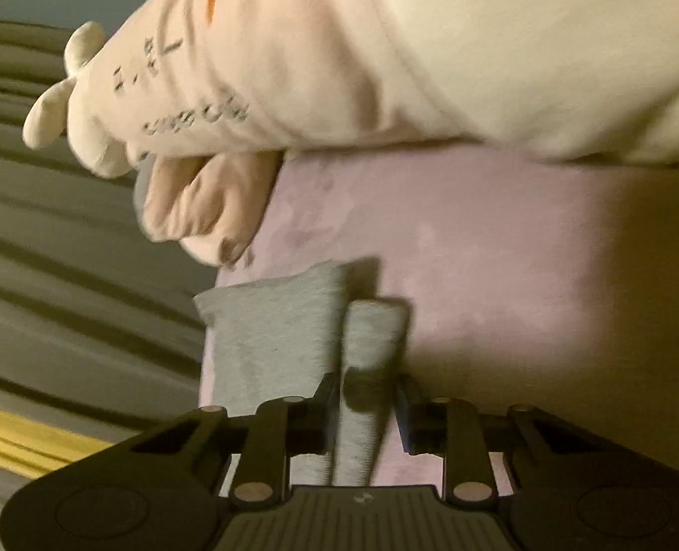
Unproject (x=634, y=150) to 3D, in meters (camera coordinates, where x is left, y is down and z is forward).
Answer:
(-0.077, -0.035, 0.072)

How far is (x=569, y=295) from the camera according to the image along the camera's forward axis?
0.299 feet

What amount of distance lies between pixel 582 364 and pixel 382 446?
9.0cm

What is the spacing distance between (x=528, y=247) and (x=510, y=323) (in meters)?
0.025

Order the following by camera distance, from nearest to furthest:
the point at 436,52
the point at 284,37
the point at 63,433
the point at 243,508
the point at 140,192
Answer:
the point at 243,508 < the point at 436,52 < the point at 284,37 < the point at 140,192 < the point at 63,433

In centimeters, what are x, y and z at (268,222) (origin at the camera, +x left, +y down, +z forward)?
(6.7, -5.0, 35.1)

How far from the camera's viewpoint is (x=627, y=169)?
3.16 inches

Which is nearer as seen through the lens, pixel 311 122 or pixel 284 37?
pixel 284 37

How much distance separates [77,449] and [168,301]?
0.631 metres

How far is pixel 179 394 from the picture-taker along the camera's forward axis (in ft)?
3.857

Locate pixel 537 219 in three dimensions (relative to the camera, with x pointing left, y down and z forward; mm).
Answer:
(-63, -18, 107)

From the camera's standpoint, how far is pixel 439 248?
0.146 meters

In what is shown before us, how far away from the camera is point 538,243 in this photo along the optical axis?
10.5 centimetres

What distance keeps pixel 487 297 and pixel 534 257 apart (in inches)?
0.85

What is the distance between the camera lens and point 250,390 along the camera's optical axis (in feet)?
0.791

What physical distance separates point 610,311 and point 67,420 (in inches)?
54.94

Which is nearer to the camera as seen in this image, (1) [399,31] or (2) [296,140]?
(1) [399,31]

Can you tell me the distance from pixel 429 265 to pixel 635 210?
0.085 m

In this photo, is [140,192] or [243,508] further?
[140,192]

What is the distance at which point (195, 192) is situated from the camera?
1.068 feet

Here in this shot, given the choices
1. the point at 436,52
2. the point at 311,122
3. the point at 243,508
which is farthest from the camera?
the point at 311,122

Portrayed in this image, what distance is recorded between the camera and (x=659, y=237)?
69mm

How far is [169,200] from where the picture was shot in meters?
0.321
